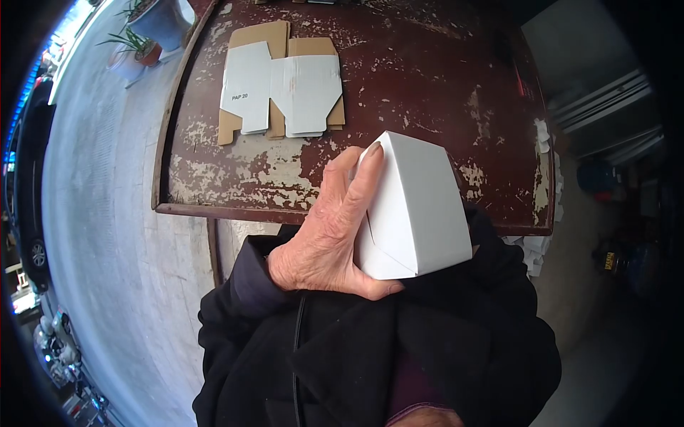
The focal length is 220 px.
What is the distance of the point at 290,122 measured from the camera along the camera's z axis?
0.997 ft

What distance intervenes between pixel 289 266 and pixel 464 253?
163 millimetres

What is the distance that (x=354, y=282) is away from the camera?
0.608 feet

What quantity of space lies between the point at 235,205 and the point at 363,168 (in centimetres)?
23.6

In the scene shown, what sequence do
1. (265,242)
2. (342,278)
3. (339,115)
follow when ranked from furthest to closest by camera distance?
(339,115), (265,242), (342,278)

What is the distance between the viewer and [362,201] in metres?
0.170

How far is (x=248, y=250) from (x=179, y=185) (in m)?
0.210

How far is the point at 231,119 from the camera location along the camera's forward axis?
0.980 feet

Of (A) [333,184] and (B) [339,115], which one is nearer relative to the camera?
(A) [333,184]

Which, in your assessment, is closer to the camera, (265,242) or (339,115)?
(265,242)

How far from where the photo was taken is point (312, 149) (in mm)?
322

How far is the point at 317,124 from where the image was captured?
0.305m

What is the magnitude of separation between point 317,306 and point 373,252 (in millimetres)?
85

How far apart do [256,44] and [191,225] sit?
0.962 meters

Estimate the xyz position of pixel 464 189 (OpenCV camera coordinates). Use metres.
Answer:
(0.225, -0.042, 0.342)

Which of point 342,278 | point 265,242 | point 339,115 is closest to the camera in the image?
point 342,278

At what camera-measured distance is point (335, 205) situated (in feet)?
0.646

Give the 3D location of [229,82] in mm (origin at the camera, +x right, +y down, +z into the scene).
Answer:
(-184, -222, 293)

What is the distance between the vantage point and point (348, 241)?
0.610 feet

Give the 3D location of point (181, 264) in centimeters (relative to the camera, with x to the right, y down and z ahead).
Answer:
(-98.1, 32.4, 110.4)

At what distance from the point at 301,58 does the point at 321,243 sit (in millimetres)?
304

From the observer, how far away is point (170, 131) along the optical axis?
11.44 inches
